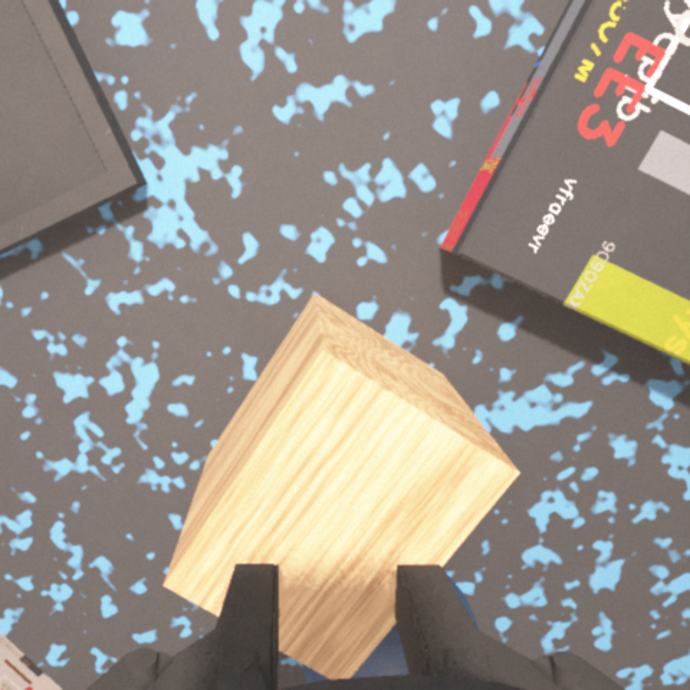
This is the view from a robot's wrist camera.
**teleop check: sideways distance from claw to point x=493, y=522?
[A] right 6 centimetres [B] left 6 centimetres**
[A] right 6 centimetres

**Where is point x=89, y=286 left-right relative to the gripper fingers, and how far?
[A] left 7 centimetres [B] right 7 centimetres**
[A] left 7 centimetres

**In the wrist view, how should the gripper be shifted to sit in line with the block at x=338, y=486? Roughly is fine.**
Right 0 centimetres, up 2 centimetres.

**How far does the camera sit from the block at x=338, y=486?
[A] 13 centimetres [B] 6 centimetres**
[A] 13 centimetres

